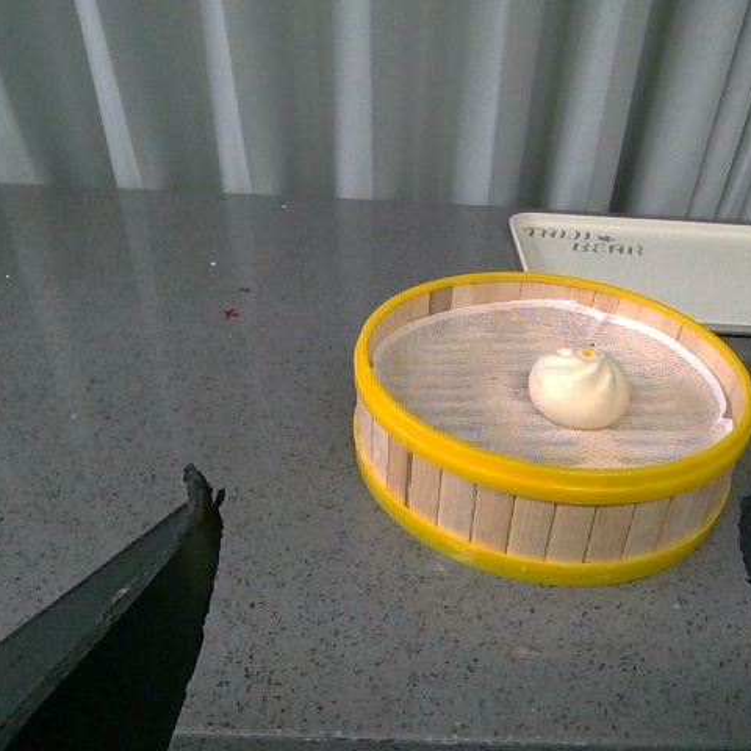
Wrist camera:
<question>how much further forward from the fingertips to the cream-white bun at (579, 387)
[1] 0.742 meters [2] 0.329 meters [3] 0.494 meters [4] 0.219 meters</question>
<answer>4</answer>
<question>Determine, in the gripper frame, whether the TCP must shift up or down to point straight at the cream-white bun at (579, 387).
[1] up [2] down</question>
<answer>2</answer>
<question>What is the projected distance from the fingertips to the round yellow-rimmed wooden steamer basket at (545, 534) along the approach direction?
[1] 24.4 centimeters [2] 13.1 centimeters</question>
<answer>2</answer>
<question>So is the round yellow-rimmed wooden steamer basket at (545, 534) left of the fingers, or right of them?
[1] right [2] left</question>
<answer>1</answer>
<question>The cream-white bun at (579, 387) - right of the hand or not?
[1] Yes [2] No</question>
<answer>1</answer>
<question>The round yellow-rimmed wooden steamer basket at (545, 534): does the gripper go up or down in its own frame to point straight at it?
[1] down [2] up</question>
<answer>1</answer>
